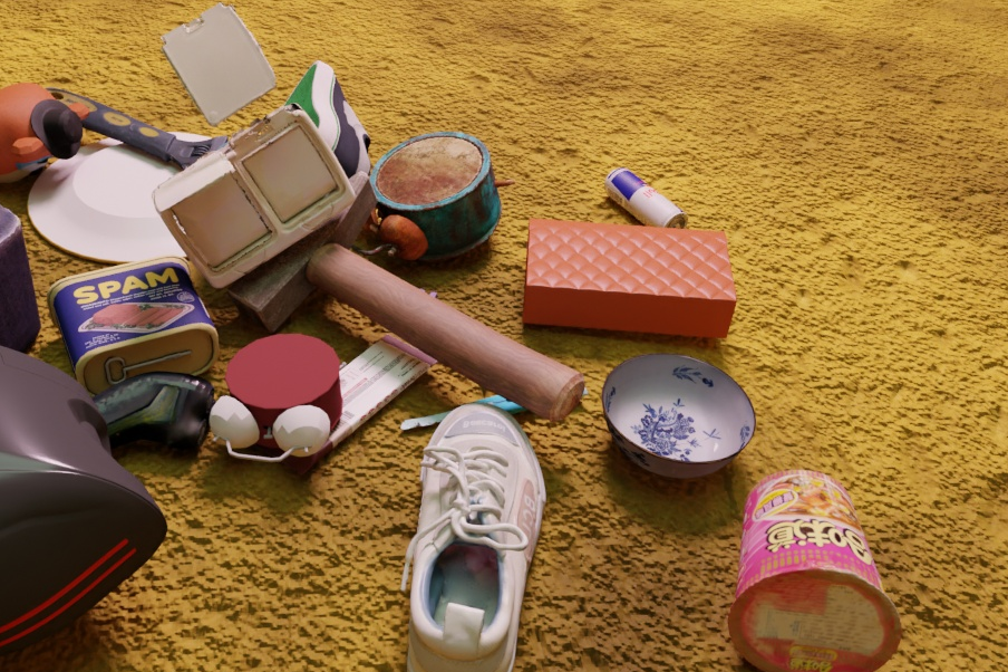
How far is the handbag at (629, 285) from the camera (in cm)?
89.4
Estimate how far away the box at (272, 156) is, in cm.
76.7
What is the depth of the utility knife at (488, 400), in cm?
79.3
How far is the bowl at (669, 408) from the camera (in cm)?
76.7
